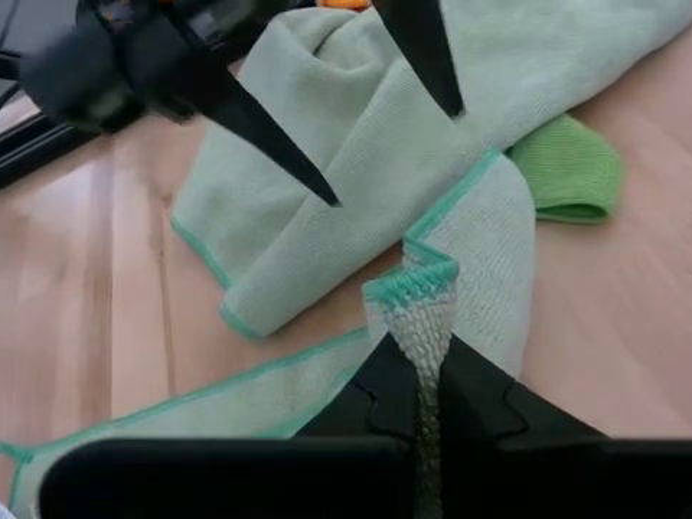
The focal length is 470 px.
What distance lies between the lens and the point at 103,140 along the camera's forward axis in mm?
487

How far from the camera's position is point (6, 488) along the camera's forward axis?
0.293 meters

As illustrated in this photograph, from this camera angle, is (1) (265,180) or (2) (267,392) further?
(1) (265,180)

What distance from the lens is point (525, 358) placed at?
0.221m

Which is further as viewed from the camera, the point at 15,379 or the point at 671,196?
the point at 15,379

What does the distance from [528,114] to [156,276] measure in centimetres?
27.5

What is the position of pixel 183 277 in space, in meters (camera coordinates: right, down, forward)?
(-0.115, 0.013, 0.337)

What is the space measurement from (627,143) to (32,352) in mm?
430

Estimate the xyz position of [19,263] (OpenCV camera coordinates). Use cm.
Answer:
(-28.9, 0.3, 42.2)

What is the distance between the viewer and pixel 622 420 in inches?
7.60

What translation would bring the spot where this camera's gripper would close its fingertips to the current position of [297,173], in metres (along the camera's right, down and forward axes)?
(-0.034, -0.052, 0.070)

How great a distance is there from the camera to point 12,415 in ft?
1.066

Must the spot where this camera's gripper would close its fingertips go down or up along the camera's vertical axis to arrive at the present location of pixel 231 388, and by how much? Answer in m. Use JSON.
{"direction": "down", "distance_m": 0.056}

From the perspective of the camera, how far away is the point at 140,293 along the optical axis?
1.128 feet

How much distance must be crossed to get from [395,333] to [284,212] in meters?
0.227

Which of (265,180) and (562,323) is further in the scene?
(265,180)

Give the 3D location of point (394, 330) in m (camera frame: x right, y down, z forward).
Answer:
(0.009, 0.014, 0.090)

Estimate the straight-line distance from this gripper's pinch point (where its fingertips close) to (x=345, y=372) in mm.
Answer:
145

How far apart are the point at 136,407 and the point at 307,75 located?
0.252 meters

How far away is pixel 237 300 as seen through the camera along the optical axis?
265 millimetres

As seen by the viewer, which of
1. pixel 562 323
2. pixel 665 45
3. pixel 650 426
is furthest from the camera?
pixel 665 45

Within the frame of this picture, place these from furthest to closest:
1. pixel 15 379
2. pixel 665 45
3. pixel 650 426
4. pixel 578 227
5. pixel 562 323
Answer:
pixel 15 379
pixel 665 45
pixel 578 227
pixel 562 323
pixel 650 426

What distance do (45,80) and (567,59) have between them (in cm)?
25.6

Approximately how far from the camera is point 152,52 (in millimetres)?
155

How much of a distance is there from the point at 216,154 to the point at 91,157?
0.680ft

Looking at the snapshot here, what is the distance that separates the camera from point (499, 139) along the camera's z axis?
0.255m

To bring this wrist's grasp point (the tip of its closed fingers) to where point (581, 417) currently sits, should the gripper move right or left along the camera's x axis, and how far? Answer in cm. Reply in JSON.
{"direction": "right", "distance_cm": 8.8}
